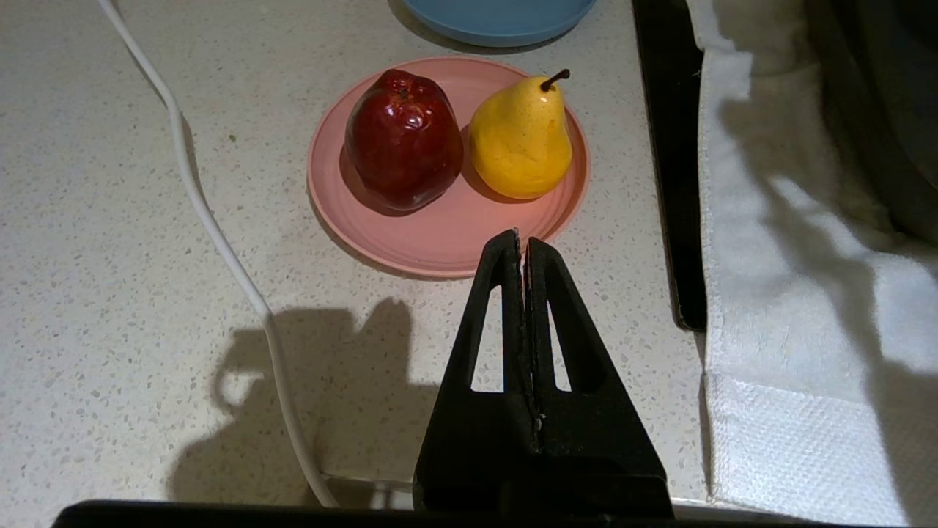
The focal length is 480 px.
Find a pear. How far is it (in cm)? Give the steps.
Position in the image: (519, 138)
Edge pixels: (518, 82), (522, 199)
Size in the image = √((522 − 518)² + (199 − 82)²) = 117 px
Actual size ≈ 7.5 cm
Depth = focal length × actual size ÷ size in the image = 480 × 7.5 ÷ 117 = 30.8 cm
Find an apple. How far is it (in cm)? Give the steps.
Position in the image: (401, 130)
Edge pixels: (374, 83), (435, 199)
Size in the image = √((435 − 374)² + (199 − 83)²) = 131 px
Actual size ≈ 7.8 cm
Depth = focal length × actual size ÷ size in the image = 480 × 7.8 ÷ 131 = 28.6 cm
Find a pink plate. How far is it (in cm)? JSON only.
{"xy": [428, 243], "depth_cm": 32.4}
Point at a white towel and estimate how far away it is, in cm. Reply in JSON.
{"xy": [822, 365], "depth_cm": 29.1}
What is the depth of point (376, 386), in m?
0.28
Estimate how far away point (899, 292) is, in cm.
30.9
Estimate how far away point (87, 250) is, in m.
0.31
